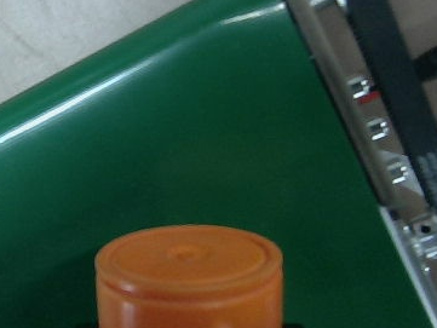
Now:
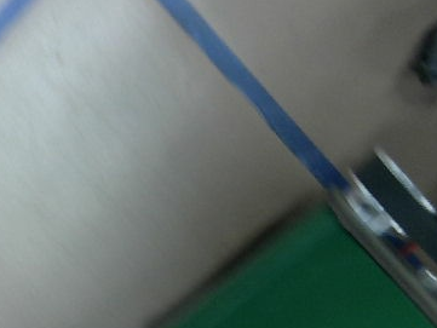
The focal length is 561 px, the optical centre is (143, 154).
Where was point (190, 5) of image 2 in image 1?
out of view
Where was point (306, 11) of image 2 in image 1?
out of view
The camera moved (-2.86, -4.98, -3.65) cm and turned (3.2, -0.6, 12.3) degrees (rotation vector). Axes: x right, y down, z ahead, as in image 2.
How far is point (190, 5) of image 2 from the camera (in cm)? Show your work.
In image 1: out of view, so can't triangulate
Depth: about 25.4 cm
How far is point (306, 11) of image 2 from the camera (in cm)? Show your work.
In image 1: out of view, so can't triangulate
Depth: about 24.4 cm
